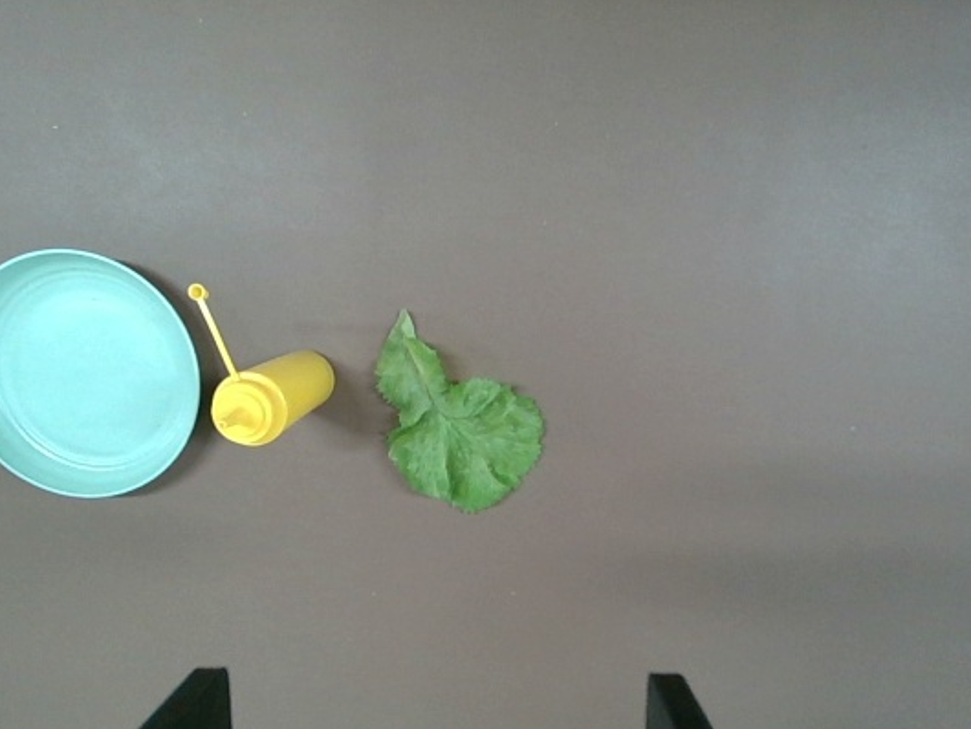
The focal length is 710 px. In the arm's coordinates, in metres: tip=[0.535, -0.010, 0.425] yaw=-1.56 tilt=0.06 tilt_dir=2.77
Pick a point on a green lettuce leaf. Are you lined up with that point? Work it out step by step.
Green lettuce leaf: pixel (464, 442)
Where the gripper would land: (485, 416)
Error right in the picture ≈ -0.018 m
Error up in the picture ≈ -0.021 m
Picture right, in the arm's axes = (cos(yaw), sin(yaw)) = (cos(-1.56), sin(-1.56)) = (0.011, -1.000)
Picture up, in the arm's axes = (-sin(yaw), cos(yaw)) = (1.000, 0.011)
Move = error right × picture right + error up × picture up = -0.018 × (0.011, -1.000) + (-0.021) × (1.000, 0.011) = (-0.021, 0.018) m
New position = tip + move = (0.535, -0.010) + (-0.021, 0.018) = (0.514, 0.008) m
Distance to move = √((-0.021)² + 0.018²) = 0.028 m
Lined up (within 0.02 m)? 0.028 ≥ 0.02, so no
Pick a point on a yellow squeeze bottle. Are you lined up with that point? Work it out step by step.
Yellow squeeze bottle: pixel (257, 402)
Where the gripper would land: (485, 416)
Error right in the picture ≈ -0.136 m
Error up in the picture ≈ 0.032 m
Picture right, in the arm's axes = (cos(yaw), sin(yaw)) = (cos(-1.56), sin(-1.56)) = (0.011, -1.000)
Picture up, in the arm's axes = (-sin(yaw), cos(yaw)) = (1.000, 0.011)
Move = error right × picture right + error up × picture up = -0.136 × (0.011, -1.000) + 0.032 × (1.000, 0.011) = (0.031, 0.136) m
New position = tip + move = (0.535, -0.010) + (0.031, 0.136) = (0.566, 0.126) m
Distance to move = √(0.031² + 0.136²) = 0.139 m
Lined up (within 0.02 m)? 0.139 ≥ 0.02, so no
